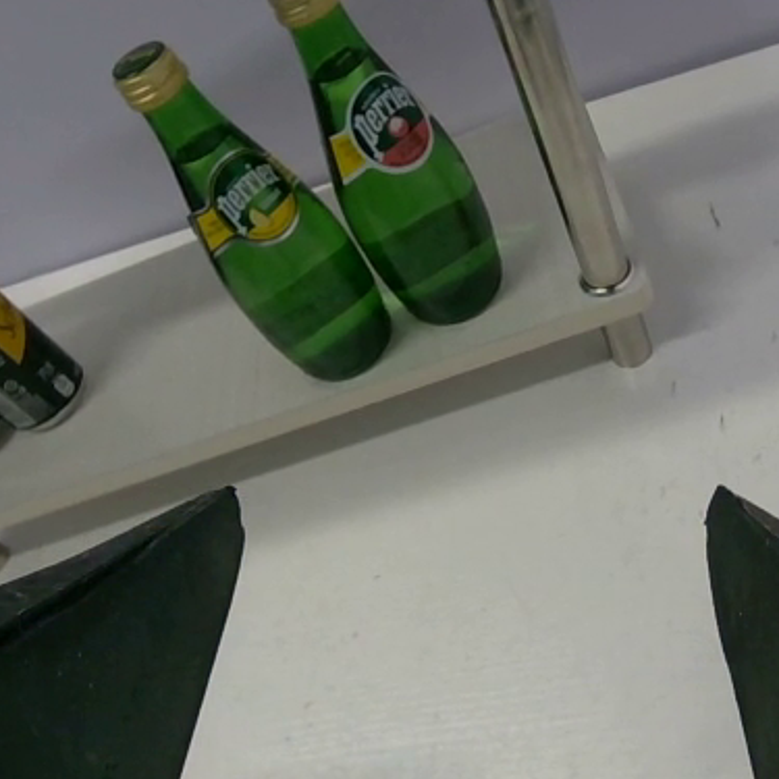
Query: Locate any green bottles and estimate the distance from the camera (cm).
Result: 285,254, 38.6 centimeters
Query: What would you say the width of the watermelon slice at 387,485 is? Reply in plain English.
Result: There isn't a watermelon slice in this view.
